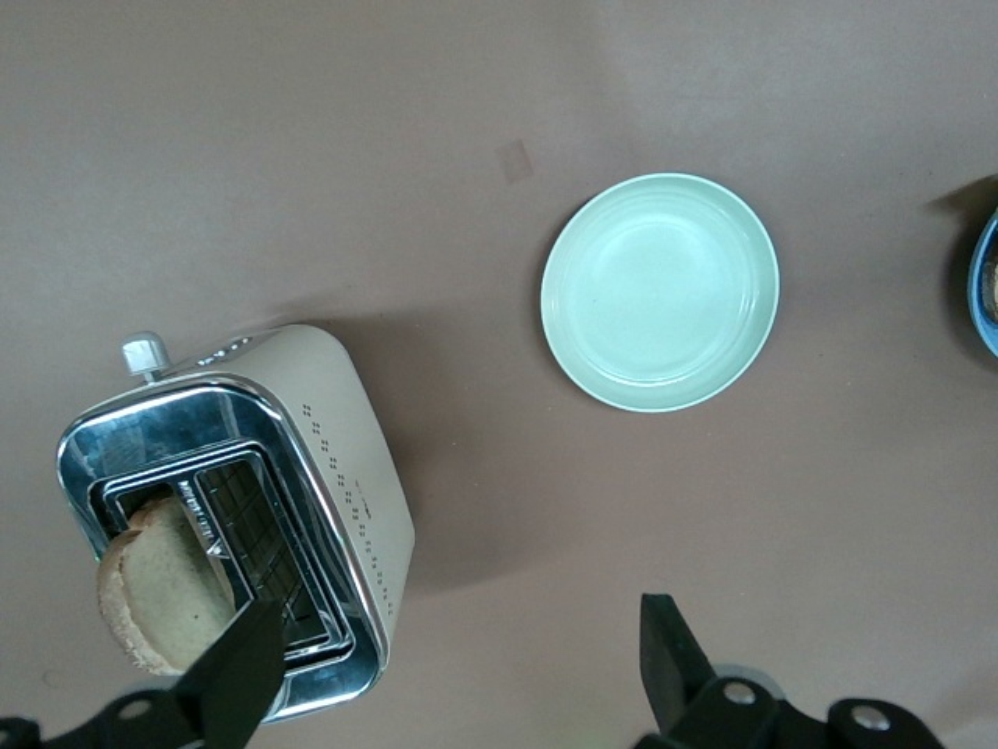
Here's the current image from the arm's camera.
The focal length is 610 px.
(1) Find the toaster in the camera frame (x right, y down, z forward) and report its coordinates in inches.
Solution: (-5.7, 1.1, 13.9)
(2) Where would the toasted slice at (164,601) be in the camera's coordinate system (x right, y down, z forward)? Give x, y, z in inches.
Solution: (-8.0, 5.2, 14.2)
